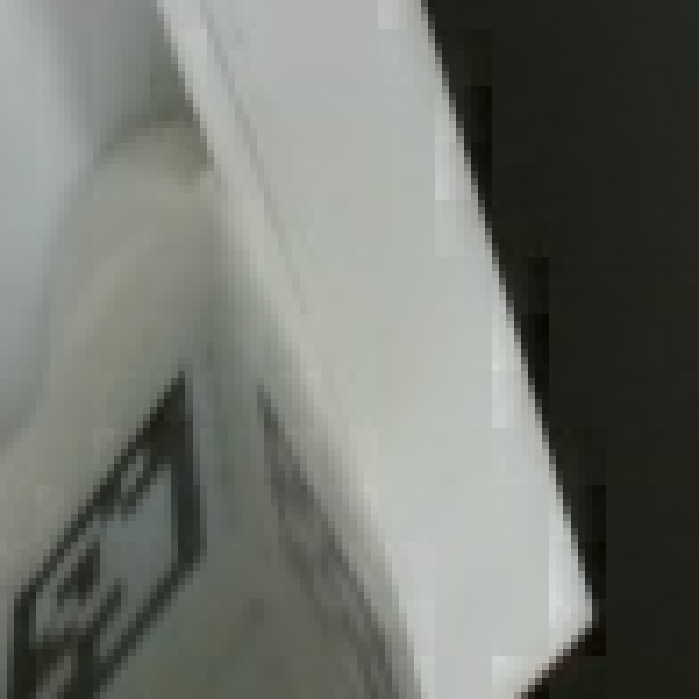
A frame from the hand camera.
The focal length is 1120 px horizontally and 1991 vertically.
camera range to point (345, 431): 131 mm
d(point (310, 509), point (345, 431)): 34 mm
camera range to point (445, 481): 135 mm
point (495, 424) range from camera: 134 mm
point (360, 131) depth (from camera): 124 mm
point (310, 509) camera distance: 97 mm
